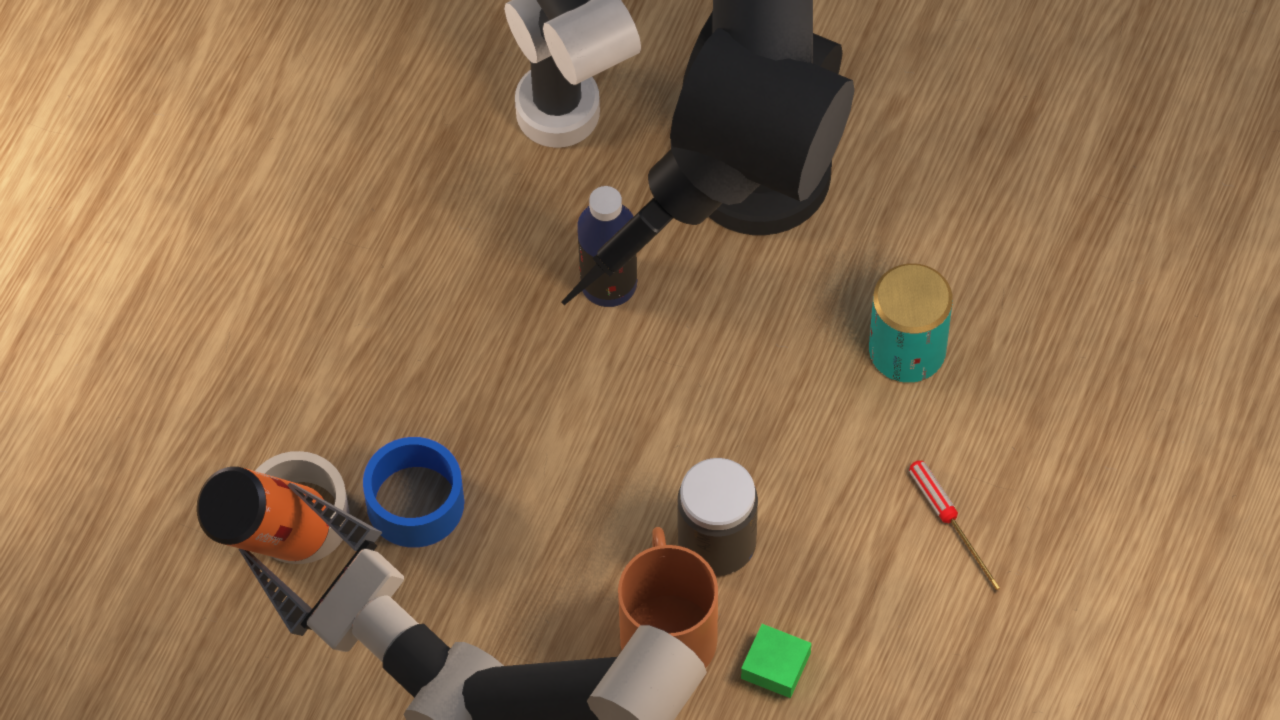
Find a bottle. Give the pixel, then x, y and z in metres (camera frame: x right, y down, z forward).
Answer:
(593,236), at (-0.044, -0.116, 3.573)

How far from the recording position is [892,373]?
11.881ft

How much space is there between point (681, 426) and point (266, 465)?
394mm

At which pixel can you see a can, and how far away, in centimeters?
(259, 514), 317.0 centimeters

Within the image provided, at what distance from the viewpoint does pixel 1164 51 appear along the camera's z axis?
380.3 cm

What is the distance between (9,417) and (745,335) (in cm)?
70.6

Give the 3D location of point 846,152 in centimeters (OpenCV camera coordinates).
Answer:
(20.3, -20.4, 375.4)

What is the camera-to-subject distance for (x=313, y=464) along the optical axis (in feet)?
11.66

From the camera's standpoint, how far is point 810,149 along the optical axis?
3.07 meters

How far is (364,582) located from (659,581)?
16.28 inches

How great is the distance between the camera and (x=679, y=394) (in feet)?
11.92

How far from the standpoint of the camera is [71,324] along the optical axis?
3677mm

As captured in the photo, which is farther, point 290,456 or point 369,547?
point 290,456

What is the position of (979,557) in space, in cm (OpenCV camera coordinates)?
(31.5, 18.3, 353.9)

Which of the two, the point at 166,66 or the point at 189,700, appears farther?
the point at 166,66

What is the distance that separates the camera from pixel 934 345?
357.7cm

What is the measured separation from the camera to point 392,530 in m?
3.54

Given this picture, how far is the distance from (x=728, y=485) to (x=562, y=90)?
1.537 ft

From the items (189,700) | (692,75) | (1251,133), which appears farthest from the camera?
(1251,133)
